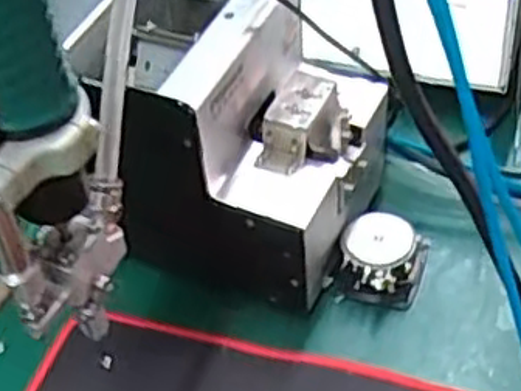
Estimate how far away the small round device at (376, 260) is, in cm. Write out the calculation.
Edges: (390, 212), (370, 304)
True size ≈ 5.5 cm
Apparent size = sqrt((390 - 370)^2 + (304 - 212)^2) = 94 px
Focal length ≈ 900 px
Distance = focal length * true size / apparent size = 900 * 5.5 / 94 = 52.7 cm
